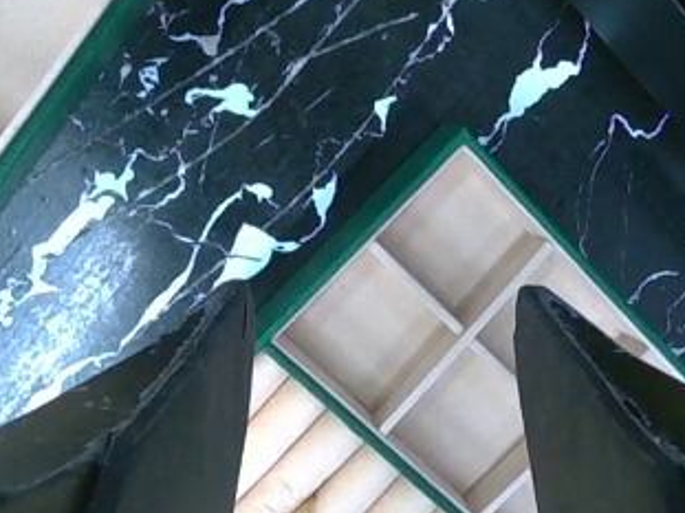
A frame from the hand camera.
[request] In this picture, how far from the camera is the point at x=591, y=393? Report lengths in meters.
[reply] ~0.095 m
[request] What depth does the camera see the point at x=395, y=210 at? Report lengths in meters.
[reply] ~0.258 m
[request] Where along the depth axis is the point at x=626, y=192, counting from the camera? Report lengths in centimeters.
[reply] ~29.5 cm
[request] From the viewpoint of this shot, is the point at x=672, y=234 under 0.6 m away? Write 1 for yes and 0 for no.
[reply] 1
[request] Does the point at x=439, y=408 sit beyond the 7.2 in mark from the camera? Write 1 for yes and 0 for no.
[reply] 1
